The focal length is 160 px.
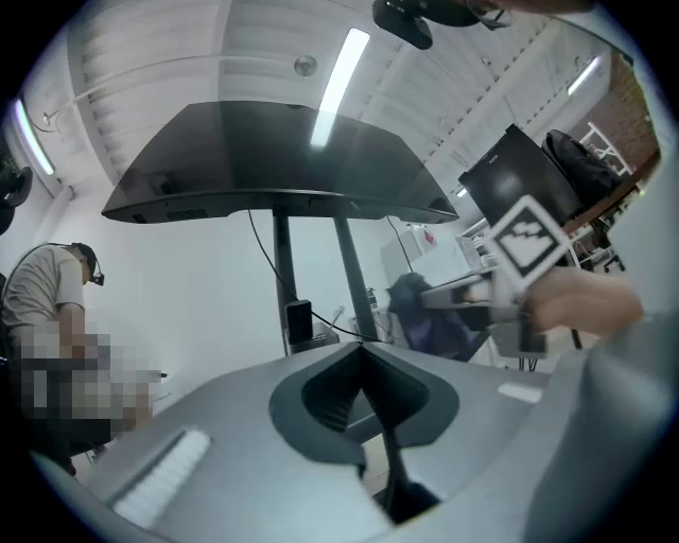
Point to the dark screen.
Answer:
[277, 159]

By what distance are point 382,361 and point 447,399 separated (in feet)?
0.136

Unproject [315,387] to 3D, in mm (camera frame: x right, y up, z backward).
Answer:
(-12, -55, -65)

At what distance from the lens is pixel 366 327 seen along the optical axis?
389 millimetres

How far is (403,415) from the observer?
64 millimetres

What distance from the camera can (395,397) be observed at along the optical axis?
7.1 cm

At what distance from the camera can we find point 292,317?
0.651ft

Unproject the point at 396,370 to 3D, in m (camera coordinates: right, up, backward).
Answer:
(0.028, -0.051, -0.072)

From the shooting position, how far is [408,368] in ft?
0.227

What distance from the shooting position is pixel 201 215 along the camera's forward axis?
28.8 cm

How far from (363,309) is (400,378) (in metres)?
0.341

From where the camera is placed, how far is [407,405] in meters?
0.063

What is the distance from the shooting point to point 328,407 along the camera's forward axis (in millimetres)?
71
